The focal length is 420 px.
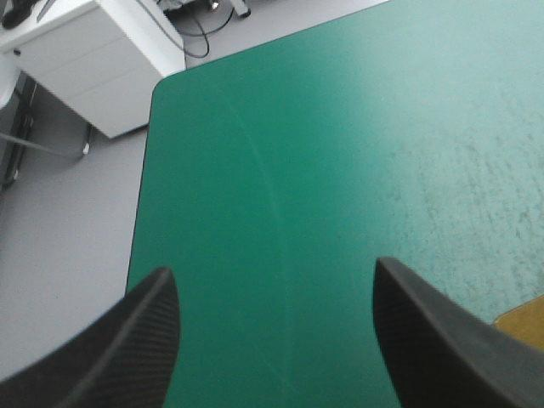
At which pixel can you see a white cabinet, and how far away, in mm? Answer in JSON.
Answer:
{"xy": [93, 60], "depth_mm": 1467}

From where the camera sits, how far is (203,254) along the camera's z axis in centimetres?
47.9

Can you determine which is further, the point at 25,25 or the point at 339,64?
the point at 25,25

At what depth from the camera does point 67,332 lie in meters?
1.475

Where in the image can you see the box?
[523,327]

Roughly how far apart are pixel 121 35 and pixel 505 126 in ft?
4.214

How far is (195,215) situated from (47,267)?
1.424 m

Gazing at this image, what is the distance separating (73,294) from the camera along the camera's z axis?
154.5cm

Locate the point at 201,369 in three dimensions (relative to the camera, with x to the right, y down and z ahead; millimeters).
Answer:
(-66, 184, 418)

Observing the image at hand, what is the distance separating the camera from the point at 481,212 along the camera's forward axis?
1.287 ft

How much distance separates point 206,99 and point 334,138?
212 mm

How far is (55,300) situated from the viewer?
1.565m

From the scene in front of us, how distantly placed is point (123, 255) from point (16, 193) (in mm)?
795

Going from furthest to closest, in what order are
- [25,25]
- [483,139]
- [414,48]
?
1. [25,25]
2. [414,48]
3. [483,139]

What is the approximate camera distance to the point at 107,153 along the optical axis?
6.054 ft

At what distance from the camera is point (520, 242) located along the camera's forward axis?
0.369 m

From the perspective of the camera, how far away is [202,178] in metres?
0.533

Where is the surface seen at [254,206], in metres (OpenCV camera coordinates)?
(-0.017, 0.028, 0.485)

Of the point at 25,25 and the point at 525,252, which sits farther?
the point at 25,25
